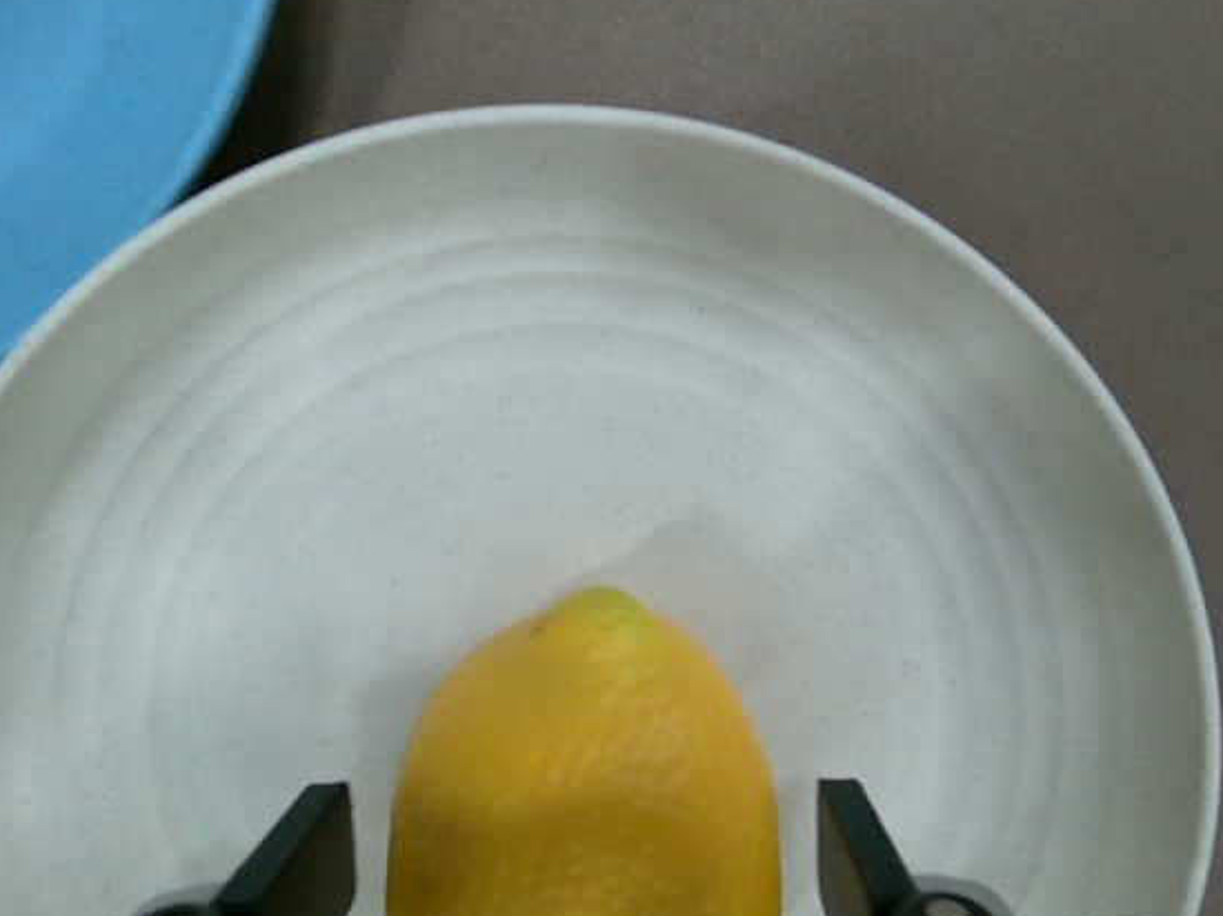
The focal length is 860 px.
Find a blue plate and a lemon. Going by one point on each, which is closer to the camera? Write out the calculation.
Blue plate: at (85, 74), depth ≈ 14.2 cm
Lemon: at (583, 830), depth ≈ 12.1 cm
Comparison: 12.1 < 14.2
Closer to the camera: lemon
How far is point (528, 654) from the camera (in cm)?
13.4
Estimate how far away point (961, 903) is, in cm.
10.7
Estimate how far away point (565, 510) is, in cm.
15.7
